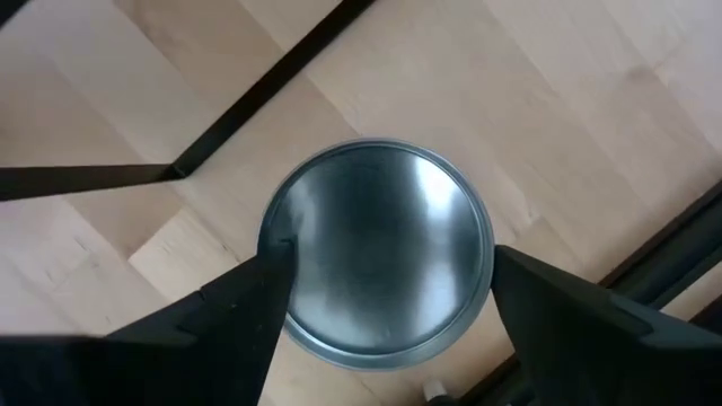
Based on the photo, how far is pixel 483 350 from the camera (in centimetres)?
21.7

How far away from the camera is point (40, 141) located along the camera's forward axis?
0.623 feet

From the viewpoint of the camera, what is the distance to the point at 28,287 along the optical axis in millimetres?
199

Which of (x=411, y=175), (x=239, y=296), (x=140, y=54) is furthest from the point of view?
(x=140, y=54)

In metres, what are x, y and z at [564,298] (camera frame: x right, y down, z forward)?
(0.042, 0.020, 0.073)

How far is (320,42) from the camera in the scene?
0.624ft

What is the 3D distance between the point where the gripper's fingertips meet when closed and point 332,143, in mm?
106

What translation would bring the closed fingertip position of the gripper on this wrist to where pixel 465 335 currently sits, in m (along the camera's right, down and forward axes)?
(0.053, 0.061, 0.106)

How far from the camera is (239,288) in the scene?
7.3cm

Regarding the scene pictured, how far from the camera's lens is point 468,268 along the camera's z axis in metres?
0.10

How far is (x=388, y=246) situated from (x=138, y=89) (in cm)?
16.8

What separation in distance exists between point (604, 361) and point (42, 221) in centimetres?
25.4

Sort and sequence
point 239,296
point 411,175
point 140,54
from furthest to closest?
point 140,54 > point 411,175 > point 239,296

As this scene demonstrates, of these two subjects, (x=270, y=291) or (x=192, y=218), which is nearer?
(x=270, y=291)

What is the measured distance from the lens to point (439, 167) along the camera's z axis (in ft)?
0.34

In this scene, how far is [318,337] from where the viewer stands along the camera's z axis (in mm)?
105

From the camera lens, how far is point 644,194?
0.688 ft

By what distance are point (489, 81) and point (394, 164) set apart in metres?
0.13

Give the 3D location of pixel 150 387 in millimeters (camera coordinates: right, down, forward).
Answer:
(-26, 23, 44)

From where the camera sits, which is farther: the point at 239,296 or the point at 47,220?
the point at 47,220

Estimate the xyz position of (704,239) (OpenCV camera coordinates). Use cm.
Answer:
(19.6, 2.1, 20.4)

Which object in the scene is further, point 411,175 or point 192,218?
point 192,218

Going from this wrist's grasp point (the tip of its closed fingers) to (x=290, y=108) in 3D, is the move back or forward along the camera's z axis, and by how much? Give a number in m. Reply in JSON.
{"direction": "forward", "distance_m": 0.086}

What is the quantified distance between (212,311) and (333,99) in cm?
15.3

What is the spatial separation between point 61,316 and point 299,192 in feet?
0.63

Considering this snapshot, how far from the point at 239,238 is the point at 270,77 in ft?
0.29

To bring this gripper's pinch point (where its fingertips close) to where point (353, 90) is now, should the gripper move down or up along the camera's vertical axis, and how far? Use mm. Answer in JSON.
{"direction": "up", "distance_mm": 79}
